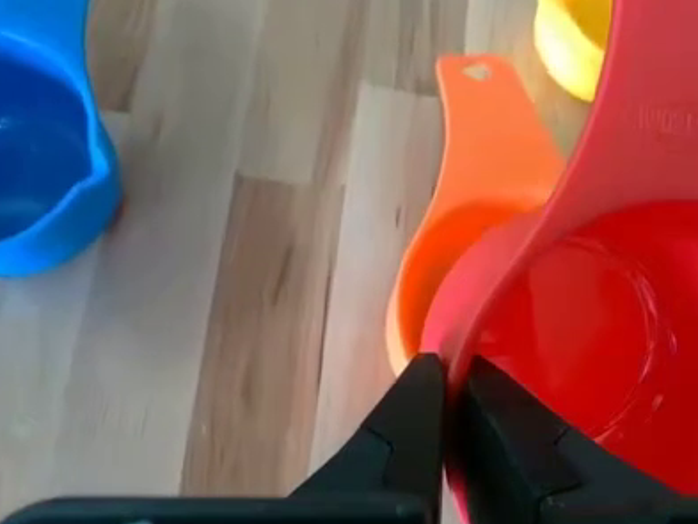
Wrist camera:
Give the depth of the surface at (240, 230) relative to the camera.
Approx. 9.0 in
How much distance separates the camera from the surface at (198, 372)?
Approx. 8.4 in
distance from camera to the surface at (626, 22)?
Approx. 3.5 in
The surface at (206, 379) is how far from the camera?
Approx. 8.4 in
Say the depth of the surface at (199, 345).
Approx. 8.5 in
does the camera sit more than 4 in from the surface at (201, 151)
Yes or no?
Yes
